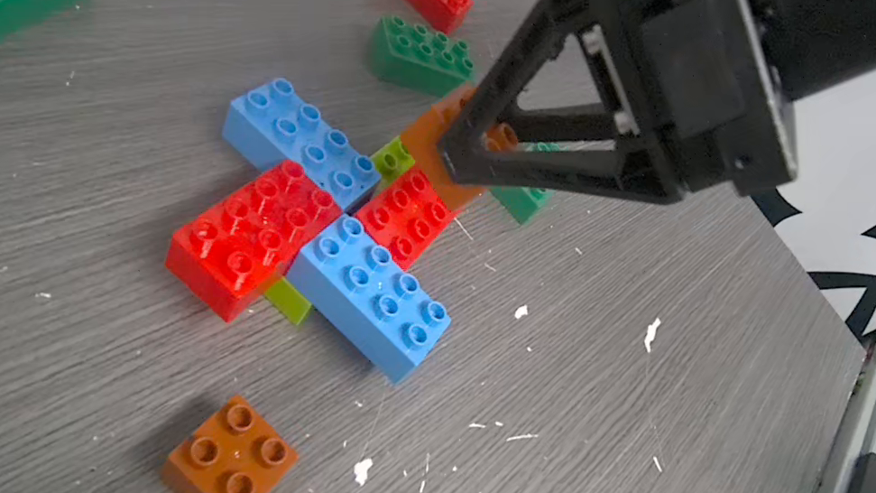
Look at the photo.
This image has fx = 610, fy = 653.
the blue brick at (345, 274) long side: 6.2 centimetres
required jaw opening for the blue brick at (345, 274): 3.5 centimetres
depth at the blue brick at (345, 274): 24.4 centimetres
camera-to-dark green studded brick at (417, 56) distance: 37.6 centimetres
